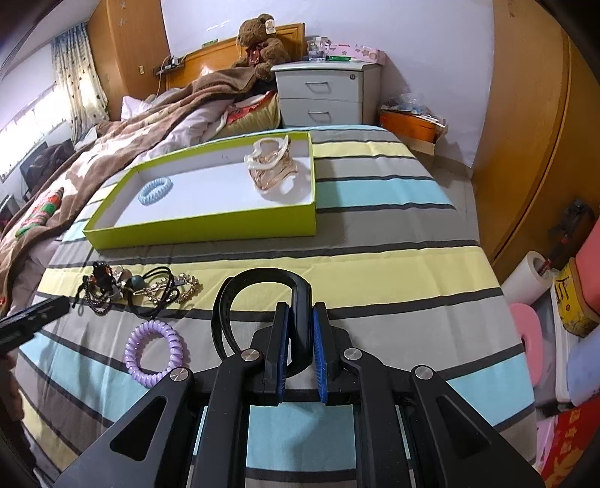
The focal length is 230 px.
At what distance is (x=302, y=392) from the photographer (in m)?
0.114

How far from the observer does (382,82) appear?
0.946m

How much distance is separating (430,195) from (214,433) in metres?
0.258

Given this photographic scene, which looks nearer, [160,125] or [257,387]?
[257,387]

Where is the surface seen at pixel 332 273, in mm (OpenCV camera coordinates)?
(25, 15, 165)

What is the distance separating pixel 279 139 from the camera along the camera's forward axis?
0.823 ft

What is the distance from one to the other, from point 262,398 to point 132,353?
0.132 meters

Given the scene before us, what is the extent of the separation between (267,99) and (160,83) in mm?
1492

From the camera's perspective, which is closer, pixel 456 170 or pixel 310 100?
pixel 310 100

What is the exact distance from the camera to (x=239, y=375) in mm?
64

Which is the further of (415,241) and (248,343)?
(415,241)

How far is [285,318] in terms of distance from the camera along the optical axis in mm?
100

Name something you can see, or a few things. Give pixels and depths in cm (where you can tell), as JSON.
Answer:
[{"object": "black headband", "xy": [259, 285]}, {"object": "green box", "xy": [203, 231], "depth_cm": 18.4}, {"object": "striped cloth", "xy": [375, 233], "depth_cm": 18.6}, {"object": "purple tie", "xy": [158, 353]}]

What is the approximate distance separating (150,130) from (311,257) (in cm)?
108.3

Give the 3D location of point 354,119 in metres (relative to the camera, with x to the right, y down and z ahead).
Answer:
(0.231, -0.547, 0.823)

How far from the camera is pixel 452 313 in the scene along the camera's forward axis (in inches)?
5.17

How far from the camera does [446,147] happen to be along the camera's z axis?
1.044m

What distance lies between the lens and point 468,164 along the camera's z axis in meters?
1.031
